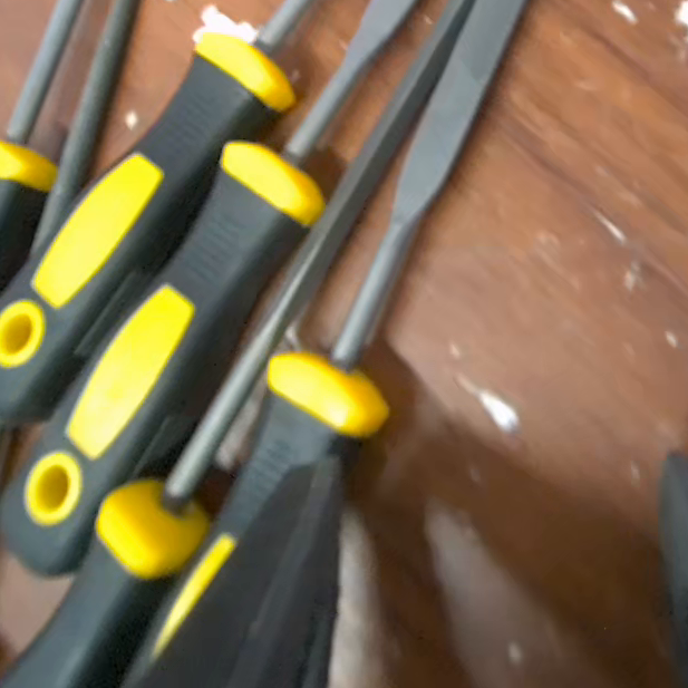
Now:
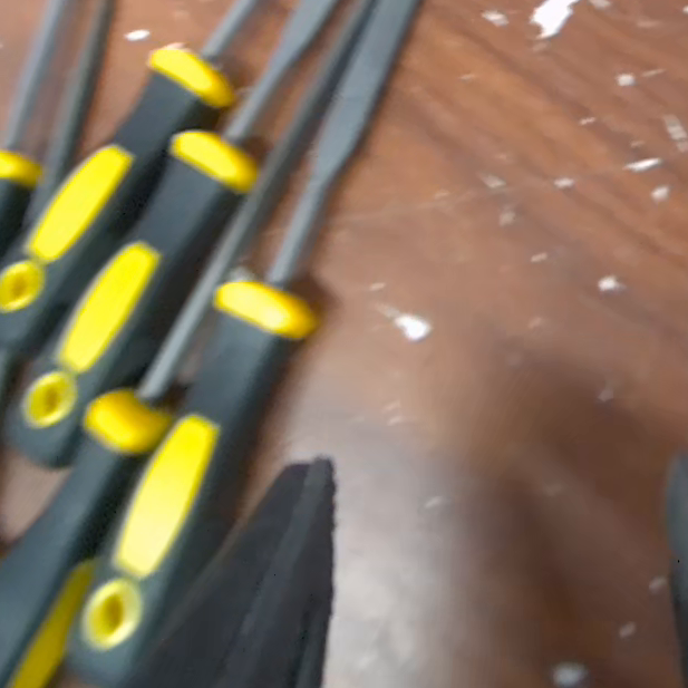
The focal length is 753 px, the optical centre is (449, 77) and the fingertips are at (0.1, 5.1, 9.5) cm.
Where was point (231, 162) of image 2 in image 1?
[292, 185]
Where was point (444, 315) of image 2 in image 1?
[544, 401]
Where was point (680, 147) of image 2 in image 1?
out of view
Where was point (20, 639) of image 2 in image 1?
out of view
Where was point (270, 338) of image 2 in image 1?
[332, 436]
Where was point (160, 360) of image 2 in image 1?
[194, 442]
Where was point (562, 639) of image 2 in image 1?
out of view
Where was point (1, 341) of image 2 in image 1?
out of view
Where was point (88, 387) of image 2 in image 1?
[102, 477]
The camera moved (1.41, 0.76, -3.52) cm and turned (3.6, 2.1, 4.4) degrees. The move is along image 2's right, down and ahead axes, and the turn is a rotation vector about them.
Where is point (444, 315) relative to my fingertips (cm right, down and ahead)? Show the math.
Same point in image 1: (544, 401)
Lens distortion: small
Without the rotation = (544, 401) rotated by (-3.6, -2.1, -4.4) degrees = (545, 449)
Parallax in y = 449 - 315 = 134 px
Pixels from centre = 449 - 77 = 372 px
Depth = (focal length * move down - pixels from centre * move ahead) / parallax = (753 * 0.76 - 372 * (-3.52)) / 134 = (572.28 - (-1309.44)) / 134 = 1881.72 / 134 = 14.0 cm
Right of the camera ≈ -0.1 cm
Down from the camera ≈ 4.1 cm
From the fingertips = (right, down, depth) - fingertips = (-0.1, 4.1, 14.0) - (0.1, 5.1, 9.5) = (-0.2, -1.0, 4.5) cm
Is that point where the fingertips would close? no
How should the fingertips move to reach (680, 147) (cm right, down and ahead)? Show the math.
Same point in image 1: out of view, so can't triangulate
Depth by eye ≈ 14.3 cm
Right of the camera = (x - centre x) * depth / focal length = (680 - 449) * 14.3 / 753 = 4.4 cm
Down from the camera = (y - centre y) * depth / focal length = (147 - 77) * 14.3 / 753 = 1.3 cm
From the fingertips = (right, down, depth) - fingertips = (4.4, 1.3, 14.3) - (0.1, 5.1, 9.5) = (4.3, -3.8, 4.8) cm
Is that point where the fingertips would close? no
